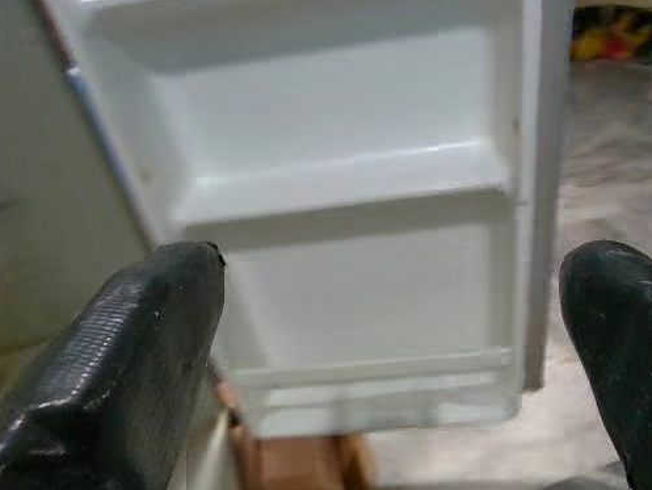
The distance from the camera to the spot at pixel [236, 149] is 0.543 metres.
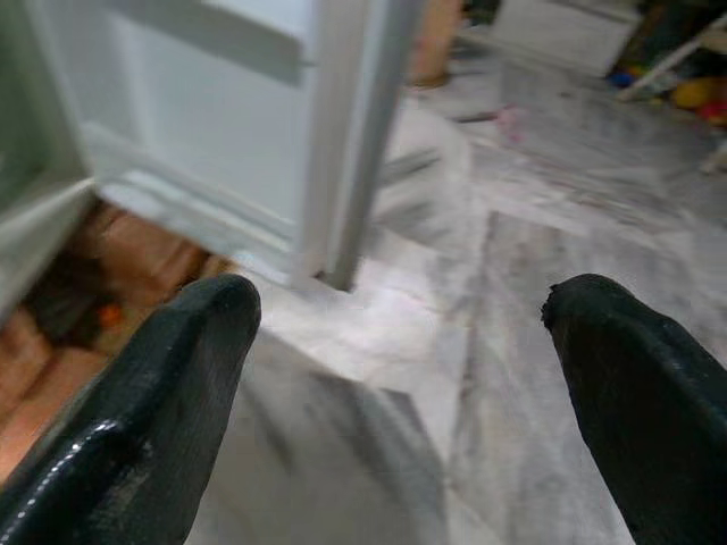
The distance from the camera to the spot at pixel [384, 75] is 0.431 metres.
